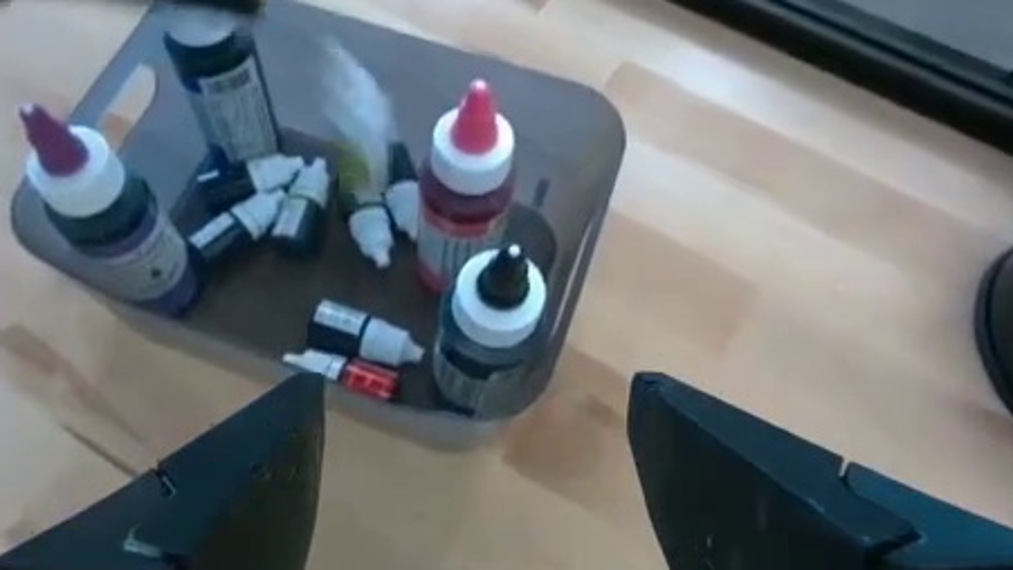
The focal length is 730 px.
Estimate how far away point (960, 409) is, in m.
0.311
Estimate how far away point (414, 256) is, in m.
0.337
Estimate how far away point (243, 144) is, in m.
0.332
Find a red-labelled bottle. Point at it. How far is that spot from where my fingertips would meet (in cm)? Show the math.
Where the fingertips would meet: at (496, 415), depth ≈ 10.9 cm
Red-labelled bottle: at (466, 182), depth ≈ 24.6 cm
Forward = object depth - fingertip depth = 24.6 - 10.9 = 13.7 cm
Right of the fingertips ≈ 0.3 cm
Down from the fingertips ≈ -5.5 cm
Total distance = √(forward² + right² + down²) = √(13.7² + 0.3² + (-5.5)²) = 14.8 cm
